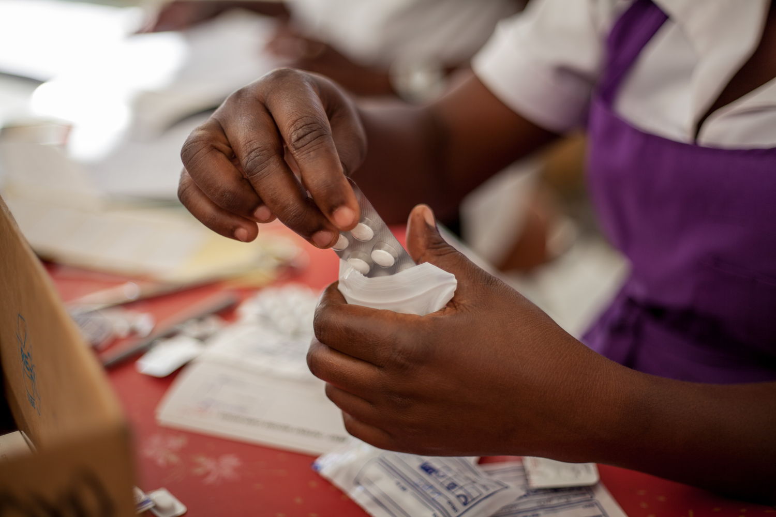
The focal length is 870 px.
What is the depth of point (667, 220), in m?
0.567
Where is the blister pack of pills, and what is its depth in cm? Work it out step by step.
Pixel: (372, 244)
Opposite edges: (348, 180), (389, 274)
Size in pixels = √((389 - 348)² + (274 - 180)²) = 103 px
Physical size ≈ 5.0 cm
Depth = focal length × physical size / size in pixels = 870 × 5.0 / 103 = 42.2 cm
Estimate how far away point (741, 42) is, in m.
0.531
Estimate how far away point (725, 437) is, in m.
0.433
